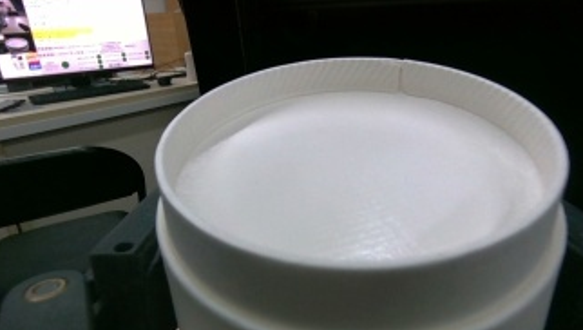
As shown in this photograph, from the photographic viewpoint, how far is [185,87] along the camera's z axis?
1.748 meters

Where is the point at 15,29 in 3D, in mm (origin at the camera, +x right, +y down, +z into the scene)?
(-1059, -518, 1549)

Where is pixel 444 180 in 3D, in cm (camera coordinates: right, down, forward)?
(3.1, 0.3, 7.8)

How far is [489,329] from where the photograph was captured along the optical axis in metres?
0.052

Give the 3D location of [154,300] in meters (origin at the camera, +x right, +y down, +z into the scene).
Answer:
(-0.025, 0.025, 0.073)

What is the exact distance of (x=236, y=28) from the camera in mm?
1438

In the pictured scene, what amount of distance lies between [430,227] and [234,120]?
0.055 metres

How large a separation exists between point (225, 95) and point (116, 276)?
48mm

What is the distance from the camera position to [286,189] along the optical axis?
3.15 inches

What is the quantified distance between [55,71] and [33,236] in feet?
2.583

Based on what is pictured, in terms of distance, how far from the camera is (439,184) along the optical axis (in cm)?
7.7

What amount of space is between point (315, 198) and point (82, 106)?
1590 millimetres

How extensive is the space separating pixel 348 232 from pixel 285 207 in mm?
14

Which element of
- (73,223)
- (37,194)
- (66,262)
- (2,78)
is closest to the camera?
(37,194)

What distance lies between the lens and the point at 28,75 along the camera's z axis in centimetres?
161.1

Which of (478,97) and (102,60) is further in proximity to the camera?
(102,60)

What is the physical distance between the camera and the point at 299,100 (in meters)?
0.115

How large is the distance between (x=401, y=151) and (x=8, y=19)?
6.213ft

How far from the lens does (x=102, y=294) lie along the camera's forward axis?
7.0 centimetres

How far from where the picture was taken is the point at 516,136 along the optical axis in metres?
0.082

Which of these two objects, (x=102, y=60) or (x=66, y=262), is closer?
(x=66, y=262)

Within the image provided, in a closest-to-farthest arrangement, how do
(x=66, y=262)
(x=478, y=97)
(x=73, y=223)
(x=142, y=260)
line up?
(x=142, y=260) → (x=478, y=97) → (x=66, y=262) → (x=73, y=223)

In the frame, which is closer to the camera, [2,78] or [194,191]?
[194,191]
